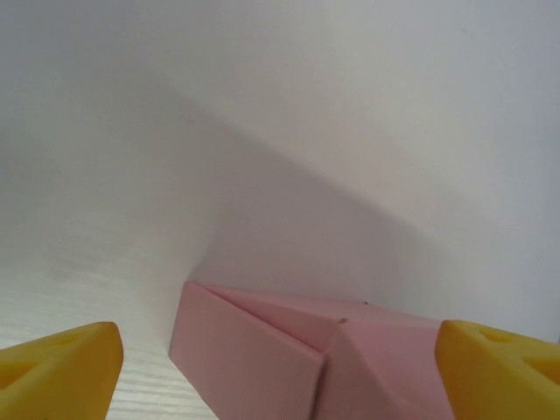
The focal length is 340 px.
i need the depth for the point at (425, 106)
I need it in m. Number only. 0.284
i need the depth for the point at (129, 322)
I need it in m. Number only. 0.160
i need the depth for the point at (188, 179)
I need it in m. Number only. 0.170
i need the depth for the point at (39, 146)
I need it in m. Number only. 0.134
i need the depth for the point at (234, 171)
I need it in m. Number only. 0.185
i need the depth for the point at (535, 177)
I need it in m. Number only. 0.445
